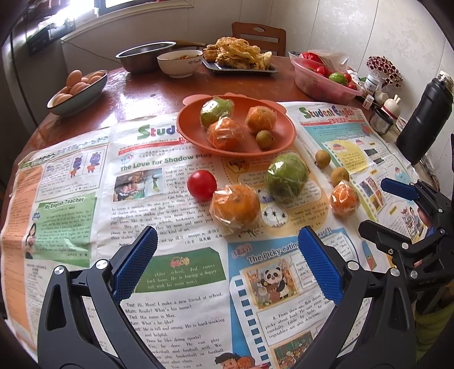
* **camera depth of the green fruit seen at (287, 174):** 15.5 centimetres
* **the plastic-wrapped orange seen at (260, 118) - width:** 3.9 centimetres
* **the plastic-wrapped orange seen at (260, 118) camera range:** 21.0 centimetres
* **depth reading for the orange plate:** 21.6 centimetres
